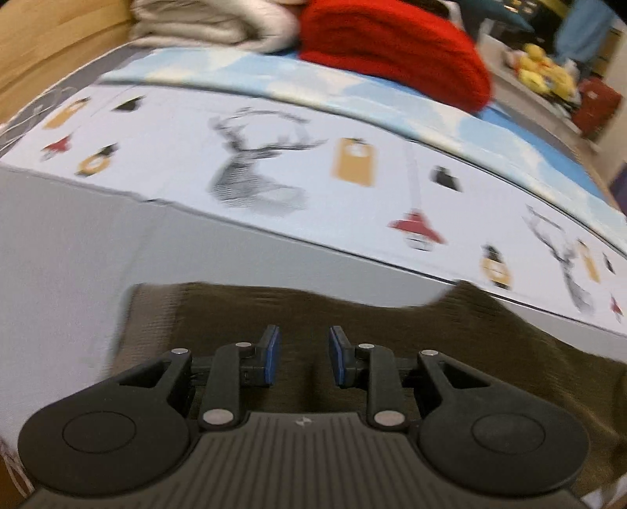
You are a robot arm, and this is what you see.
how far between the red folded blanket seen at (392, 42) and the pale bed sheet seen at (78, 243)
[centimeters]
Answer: roughly 79.4 centimeters
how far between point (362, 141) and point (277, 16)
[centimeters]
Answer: roughly 47.1 centimeters
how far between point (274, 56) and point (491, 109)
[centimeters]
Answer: roughly 76.1 centimeters
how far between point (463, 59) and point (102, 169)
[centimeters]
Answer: roughly 84.0 centimeters
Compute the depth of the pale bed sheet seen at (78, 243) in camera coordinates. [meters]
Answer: roughly 0.265 meters
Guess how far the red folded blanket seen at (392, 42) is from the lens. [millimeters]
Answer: roughly 577 millimeters
